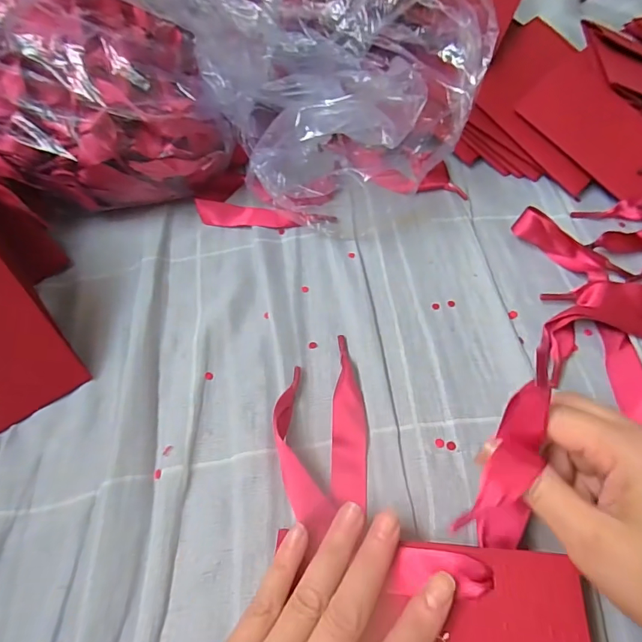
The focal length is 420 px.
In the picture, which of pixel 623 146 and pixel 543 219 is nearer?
pixel 543 219

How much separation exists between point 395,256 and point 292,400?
0.463 feet

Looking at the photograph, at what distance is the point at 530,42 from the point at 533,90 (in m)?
0.056

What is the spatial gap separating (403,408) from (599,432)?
10.4 centimetres

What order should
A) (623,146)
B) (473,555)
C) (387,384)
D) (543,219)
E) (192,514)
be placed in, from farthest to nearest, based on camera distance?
(623,146) > (543,219) > (387,384) > (192,514) > (473,555)

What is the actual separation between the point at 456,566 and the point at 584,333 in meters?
0.172

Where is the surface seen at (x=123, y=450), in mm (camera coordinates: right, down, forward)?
(-116, 76, 248)

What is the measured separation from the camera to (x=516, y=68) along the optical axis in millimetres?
346

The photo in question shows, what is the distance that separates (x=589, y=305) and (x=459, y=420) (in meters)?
0.123

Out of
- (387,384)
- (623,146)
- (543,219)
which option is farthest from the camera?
(623,146)

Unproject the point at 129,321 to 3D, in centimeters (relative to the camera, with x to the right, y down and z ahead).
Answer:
(-13.5, 0.0, 29.8)

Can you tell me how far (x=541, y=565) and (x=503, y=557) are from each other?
16 millimetres

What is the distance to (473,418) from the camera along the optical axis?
251 mm

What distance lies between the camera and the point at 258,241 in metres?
0.341

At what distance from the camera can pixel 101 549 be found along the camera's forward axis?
0.222 m

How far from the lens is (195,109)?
30.6 centimetres

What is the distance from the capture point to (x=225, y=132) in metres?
0.339

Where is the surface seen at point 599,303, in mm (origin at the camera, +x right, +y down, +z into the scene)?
(186, -11, 282)

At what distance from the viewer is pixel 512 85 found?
0.343 m

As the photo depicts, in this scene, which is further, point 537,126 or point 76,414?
point 537,126

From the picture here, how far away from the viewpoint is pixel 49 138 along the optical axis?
31.2 cm

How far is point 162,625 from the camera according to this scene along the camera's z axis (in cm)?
20.6

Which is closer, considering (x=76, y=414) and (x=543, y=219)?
(x=76, y=414)
